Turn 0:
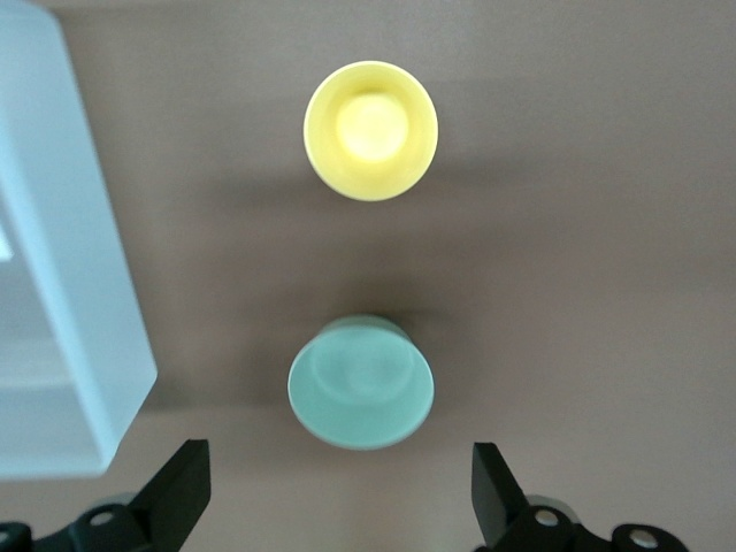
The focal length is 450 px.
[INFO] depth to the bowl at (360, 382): 41.9 centimetres
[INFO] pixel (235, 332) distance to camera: 39.8 centimetres
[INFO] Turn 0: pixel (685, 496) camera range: 47.4 centimetres
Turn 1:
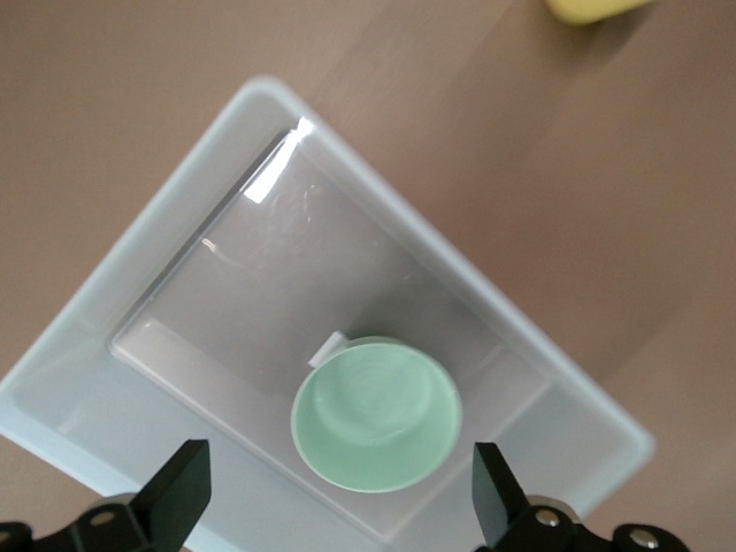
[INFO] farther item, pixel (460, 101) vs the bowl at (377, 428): The bowl at (377, 428)
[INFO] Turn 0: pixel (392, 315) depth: 39.2 centimetres
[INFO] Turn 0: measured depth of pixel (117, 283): 35.6 centimetres
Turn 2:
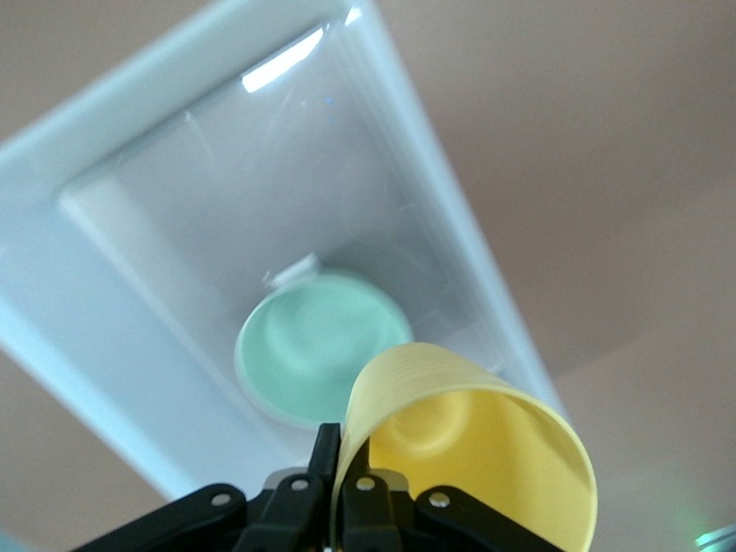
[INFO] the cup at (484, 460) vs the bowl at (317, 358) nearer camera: The cup
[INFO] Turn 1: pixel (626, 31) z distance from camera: 31.3 centimetres
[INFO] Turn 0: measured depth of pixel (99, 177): 34.1 centimetres
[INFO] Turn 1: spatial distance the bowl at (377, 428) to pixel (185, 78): 29.8 centimetres
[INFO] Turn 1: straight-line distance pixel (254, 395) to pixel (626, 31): 38.4 centimetres
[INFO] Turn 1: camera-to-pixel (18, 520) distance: 36.7 centimetres
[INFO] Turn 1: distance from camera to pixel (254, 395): 35.3 centimetres
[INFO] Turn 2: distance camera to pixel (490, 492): 17.0 centimetres
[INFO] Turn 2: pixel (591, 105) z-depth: 30.0 centimetres
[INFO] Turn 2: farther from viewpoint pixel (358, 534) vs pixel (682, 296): Pixel (682, 296)
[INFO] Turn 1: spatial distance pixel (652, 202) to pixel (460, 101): 17.1 centimetres
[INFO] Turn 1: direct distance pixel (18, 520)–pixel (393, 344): 34.6 centimetres
